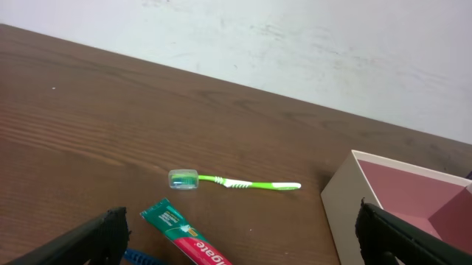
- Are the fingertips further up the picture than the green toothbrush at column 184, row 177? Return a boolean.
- False.
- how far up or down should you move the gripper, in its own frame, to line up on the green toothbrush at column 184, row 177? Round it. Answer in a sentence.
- The up/down offset of the green toothbrush at column 184, row 177 from the tool axis, in gripper coordinates, is 11 cm down.
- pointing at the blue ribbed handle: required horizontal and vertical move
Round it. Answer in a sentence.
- That's 10 cm left and 13 cm down.
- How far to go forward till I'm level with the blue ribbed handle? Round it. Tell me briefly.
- Estimated 8 cm.
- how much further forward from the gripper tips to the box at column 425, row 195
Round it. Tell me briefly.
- Still 20 cm.
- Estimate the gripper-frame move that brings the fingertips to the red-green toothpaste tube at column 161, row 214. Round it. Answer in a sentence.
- Shift 8 cm left, 12 cm down and 12 cm forward.
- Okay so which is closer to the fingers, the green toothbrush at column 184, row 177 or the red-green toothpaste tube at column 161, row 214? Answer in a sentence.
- Pretty sure it's the red-green toothpaste tube.
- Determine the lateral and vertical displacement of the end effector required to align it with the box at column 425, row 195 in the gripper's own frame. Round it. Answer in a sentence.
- The sideways and vertical offset from the gripper's axis to the box at column 425, row 195 is 28 cm right and 16 cm down.
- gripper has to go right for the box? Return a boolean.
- True
